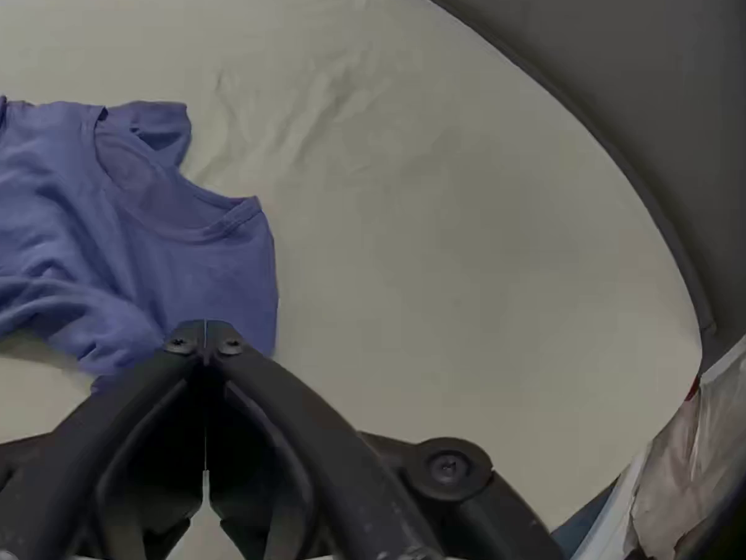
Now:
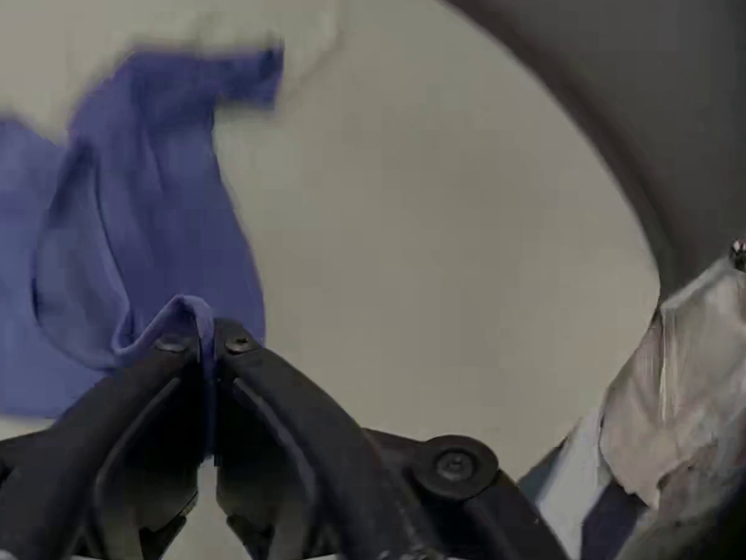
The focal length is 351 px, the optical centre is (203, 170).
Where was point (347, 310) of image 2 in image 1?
[476, 341]
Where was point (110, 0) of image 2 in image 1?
[261, 54]
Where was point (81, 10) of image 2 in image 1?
[236, 60]
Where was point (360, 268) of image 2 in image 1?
[485, 309]
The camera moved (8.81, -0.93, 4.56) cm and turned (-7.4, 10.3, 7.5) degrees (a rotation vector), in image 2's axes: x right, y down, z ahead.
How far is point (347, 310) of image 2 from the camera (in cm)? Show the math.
Match in image 1: (476, 341)
Lens distortion: too large to triangulate
Estimated depth ≈ 18.0 cm
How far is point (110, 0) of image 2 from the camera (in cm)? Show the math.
Match in image 1: (261, 54)
Lens distortion: too large to triangulate
Estimated depth ≈ 39.4 cm
